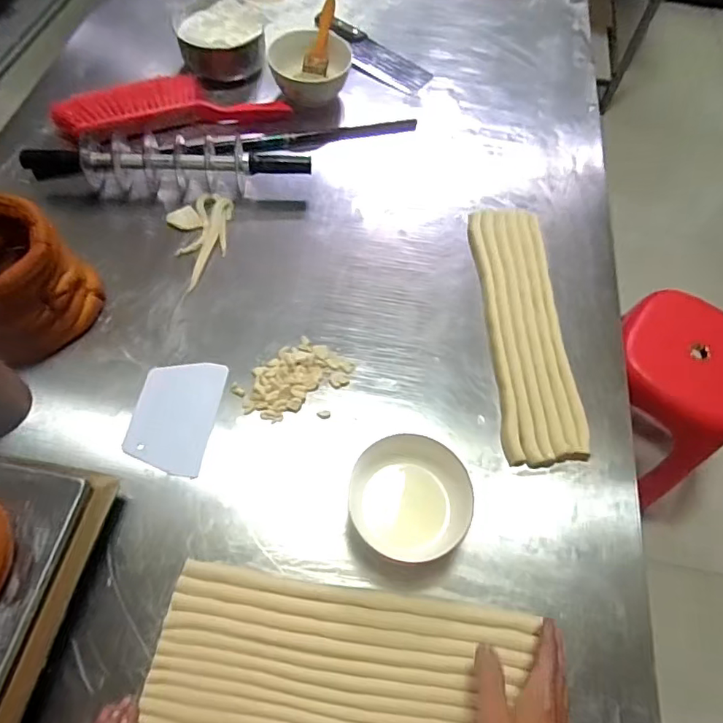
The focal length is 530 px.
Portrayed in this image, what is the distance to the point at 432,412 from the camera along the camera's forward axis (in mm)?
702

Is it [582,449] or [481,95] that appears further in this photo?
[481,95]

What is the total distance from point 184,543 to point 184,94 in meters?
0.766

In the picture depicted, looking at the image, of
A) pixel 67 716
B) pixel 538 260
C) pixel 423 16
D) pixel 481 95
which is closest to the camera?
pixel 67 716

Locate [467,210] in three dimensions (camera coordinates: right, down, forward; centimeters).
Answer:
(17.8, -25.4, 88.2)

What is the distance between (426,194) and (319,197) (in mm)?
184

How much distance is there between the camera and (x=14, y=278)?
2.057ft

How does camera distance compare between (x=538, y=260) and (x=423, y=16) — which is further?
(x=423, y=16)

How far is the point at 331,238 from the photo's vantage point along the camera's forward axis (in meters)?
0.846

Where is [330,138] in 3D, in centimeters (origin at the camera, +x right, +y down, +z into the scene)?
(-5.7, -41.4, 97.0)

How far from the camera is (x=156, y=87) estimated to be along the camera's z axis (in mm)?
916

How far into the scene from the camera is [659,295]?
4.043ft

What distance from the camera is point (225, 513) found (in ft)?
2.067

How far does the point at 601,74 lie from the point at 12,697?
2773 mm

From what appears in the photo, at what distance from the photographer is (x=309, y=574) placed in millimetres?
602

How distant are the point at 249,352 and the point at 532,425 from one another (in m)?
0.392

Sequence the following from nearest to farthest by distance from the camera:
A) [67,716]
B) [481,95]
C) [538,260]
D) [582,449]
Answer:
1. [67,716]
2. [582,449]
3. [538,260]
4. [481,95]

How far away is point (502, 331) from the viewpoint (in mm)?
753

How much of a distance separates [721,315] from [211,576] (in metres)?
1.170

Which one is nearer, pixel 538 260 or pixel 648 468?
pixel 538 260

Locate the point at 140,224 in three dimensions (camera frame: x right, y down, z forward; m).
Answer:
(-0.359, -0.223, 0.853)

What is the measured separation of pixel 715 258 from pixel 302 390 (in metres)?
2.046

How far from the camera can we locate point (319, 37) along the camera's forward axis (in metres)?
0.975
